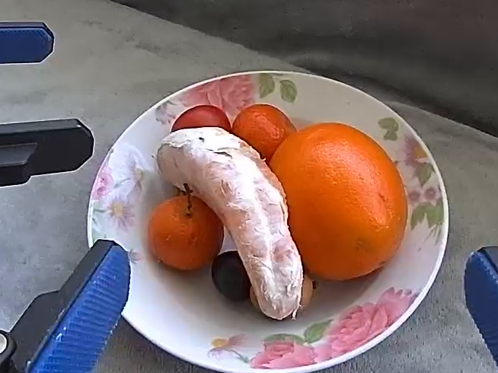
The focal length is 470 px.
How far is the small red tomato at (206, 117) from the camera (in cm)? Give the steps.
Physical size ≈ 2.8 cm
Edges: (177, 117), (228, 118)
Size in the image = sqrt((228 - 177)^2 + (118 - 117)^2) = 51 px
Distance = focal length * physical size / size in the image = 470 * 2.8 / 51 = 25.8 cm
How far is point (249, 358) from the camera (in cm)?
17.5
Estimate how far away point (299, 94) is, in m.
0.285
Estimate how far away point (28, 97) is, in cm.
31.9
